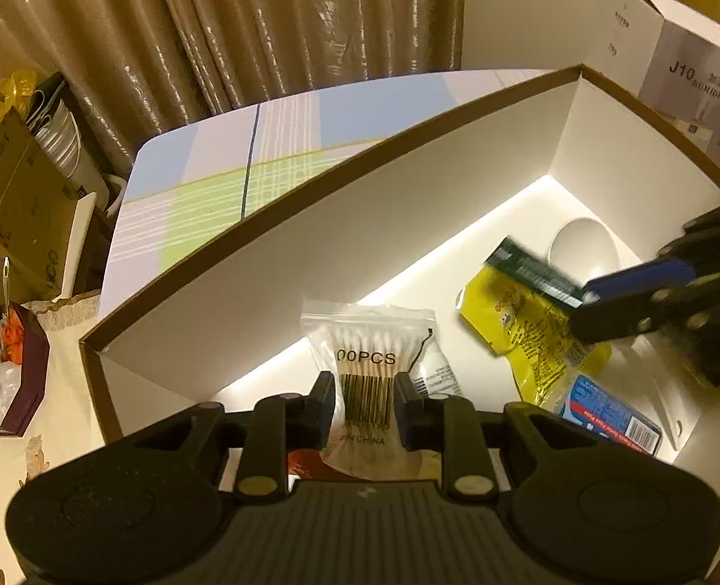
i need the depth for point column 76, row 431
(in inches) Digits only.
19.4
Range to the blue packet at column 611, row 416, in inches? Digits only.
6.5
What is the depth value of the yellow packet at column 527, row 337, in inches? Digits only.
8.2
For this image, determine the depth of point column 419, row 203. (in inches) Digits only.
8.1
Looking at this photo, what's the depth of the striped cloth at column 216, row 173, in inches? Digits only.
13.0
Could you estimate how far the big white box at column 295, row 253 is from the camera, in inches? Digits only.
6.8
